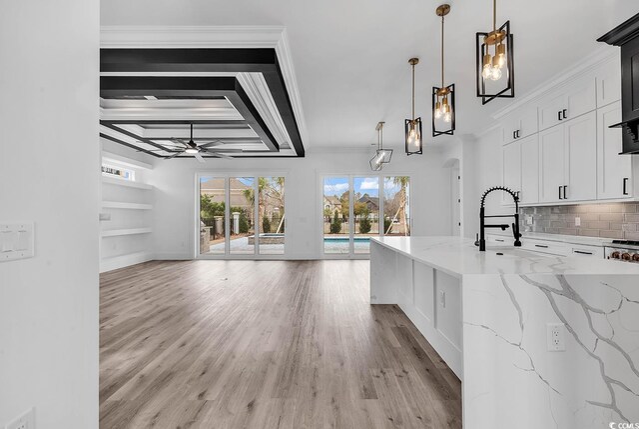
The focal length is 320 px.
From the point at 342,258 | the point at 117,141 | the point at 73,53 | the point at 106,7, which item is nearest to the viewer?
the point at 73,53

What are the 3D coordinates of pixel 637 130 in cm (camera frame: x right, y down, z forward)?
(301, -79, 299)

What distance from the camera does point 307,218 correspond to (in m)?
8.00

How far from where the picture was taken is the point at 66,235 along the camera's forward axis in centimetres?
119

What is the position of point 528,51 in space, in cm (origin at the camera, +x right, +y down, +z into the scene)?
(225, -175, 340)

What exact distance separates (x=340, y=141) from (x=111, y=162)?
5024 millimetres

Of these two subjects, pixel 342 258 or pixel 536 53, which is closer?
pixel 536 53

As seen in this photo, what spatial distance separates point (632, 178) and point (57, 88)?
4.57 meters

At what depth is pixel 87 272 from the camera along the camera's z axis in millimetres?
1302

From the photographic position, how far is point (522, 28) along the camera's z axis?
295cm

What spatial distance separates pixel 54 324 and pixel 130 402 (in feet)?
3.53

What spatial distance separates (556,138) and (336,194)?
189 inches

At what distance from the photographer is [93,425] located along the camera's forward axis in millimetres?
1335

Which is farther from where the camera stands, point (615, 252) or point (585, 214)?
point (585, 214)

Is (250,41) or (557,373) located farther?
(250,41)

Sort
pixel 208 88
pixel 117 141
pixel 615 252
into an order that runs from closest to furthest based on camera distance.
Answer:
pixel 615 252 → pixel 208 88 → pixel 117 141

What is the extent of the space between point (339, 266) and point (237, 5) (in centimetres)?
521

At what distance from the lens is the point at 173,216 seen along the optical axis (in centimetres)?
809

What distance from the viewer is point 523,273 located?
143cm

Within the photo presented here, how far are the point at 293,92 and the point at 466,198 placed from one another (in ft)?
14.7

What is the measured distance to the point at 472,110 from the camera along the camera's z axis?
206 inches

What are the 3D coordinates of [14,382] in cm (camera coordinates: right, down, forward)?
(-94, 52, 98)

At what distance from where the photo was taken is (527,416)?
1.42 meters
